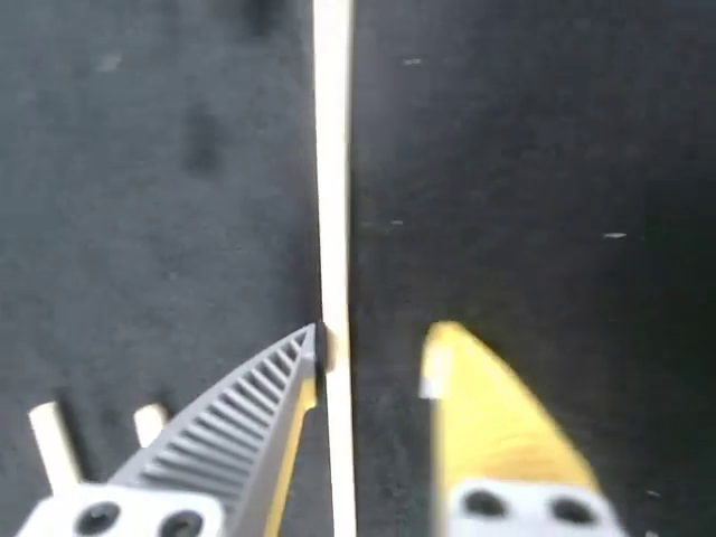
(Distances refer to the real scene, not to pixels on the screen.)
Point (x=182, y=499) and point (x=476, y=503) are 4.3 cm apart.
In camera coordinates, point (x=562, y=458) has a depth of 8.7 cm.
Of point (x=509, y=399) and point (x=586, y=515), the one nearer the lens is point (x=586, y=515).
In camera coordinates, point (x=476, y=503) has a depth of 7.6 cm.
The distance between the lens and point (x=540, y=470) is 8.5 cm.
A straight line from point (x=562, y=458) to point (x=509, y=399) would be 1.6 cm long.
Point (x=473, y=450) appears at a camera distance of 9.0 cm.
